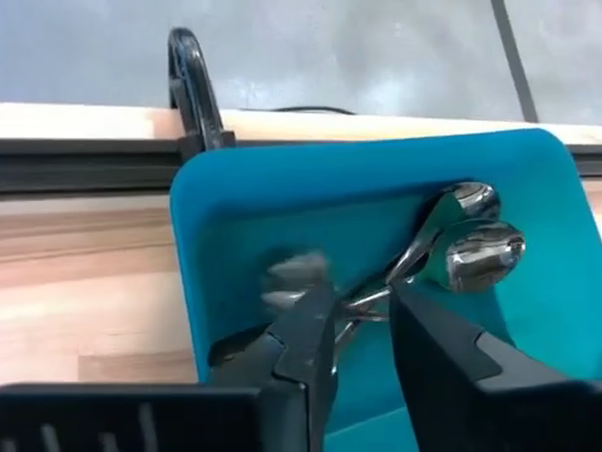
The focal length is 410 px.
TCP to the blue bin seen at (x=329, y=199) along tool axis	4in.
